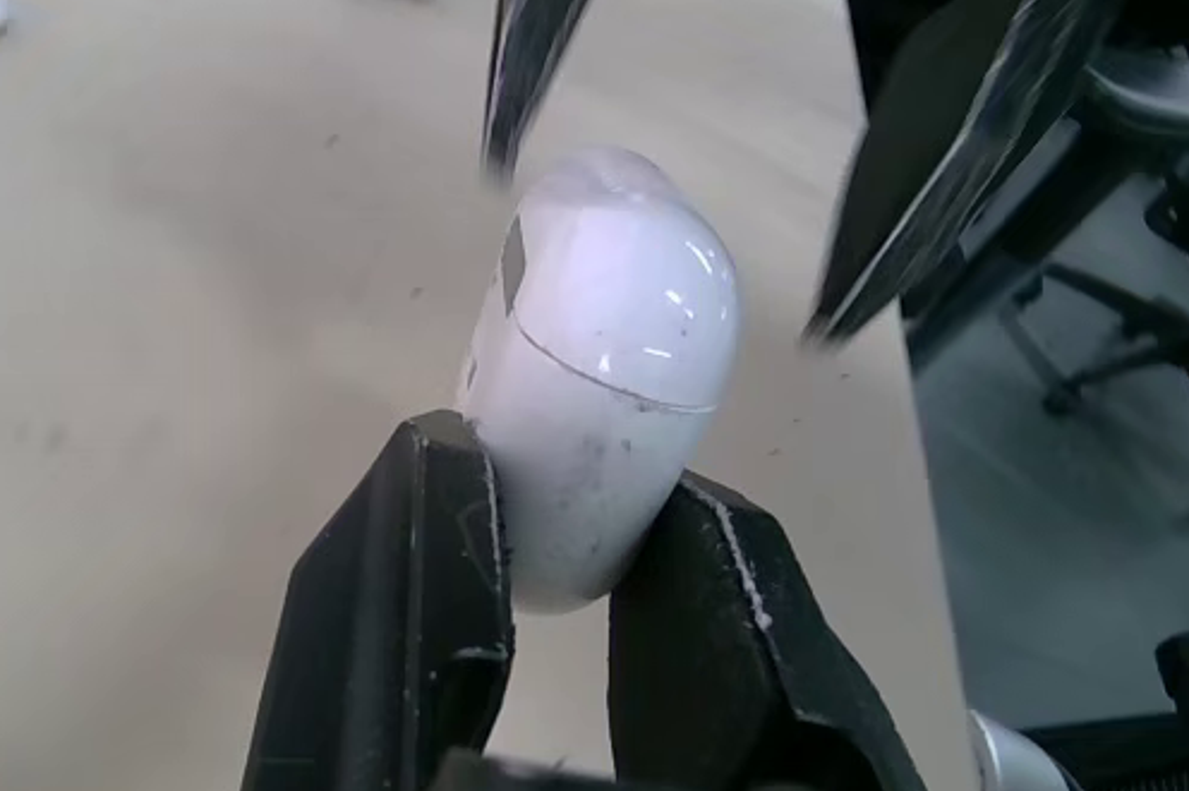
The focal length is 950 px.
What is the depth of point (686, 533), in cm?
7.6
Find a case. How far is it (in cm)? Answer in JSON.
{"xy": [602, 382], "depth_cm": 7.5}
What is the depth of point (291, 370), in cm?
15.8
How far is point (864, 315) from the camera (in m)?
0.11
